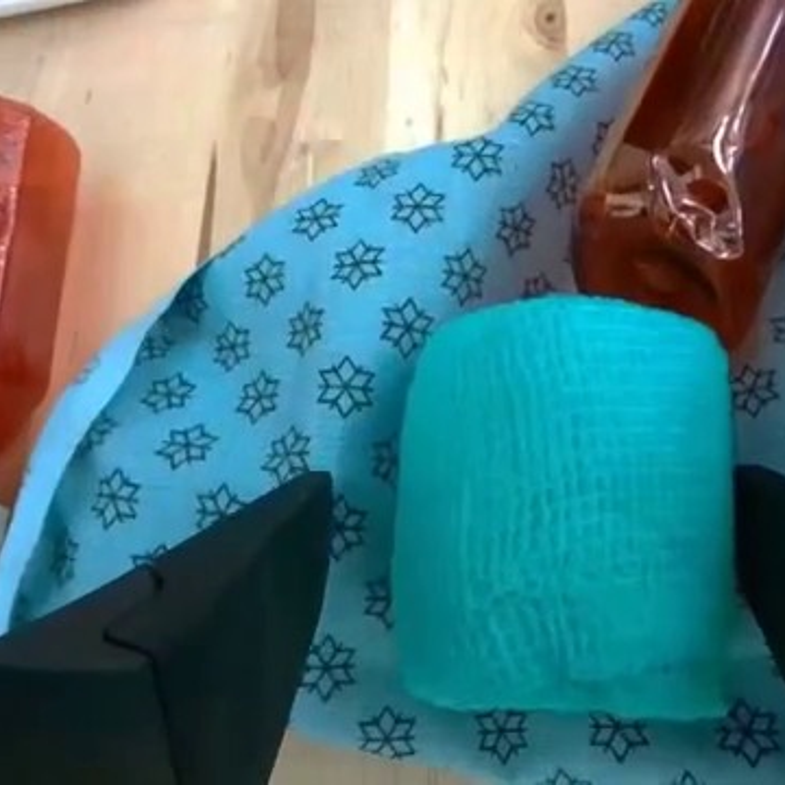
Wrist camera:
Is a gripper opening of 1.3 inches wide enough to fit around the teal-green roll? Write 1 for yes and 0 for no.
0
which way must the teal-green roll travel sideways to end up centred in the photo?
Left.
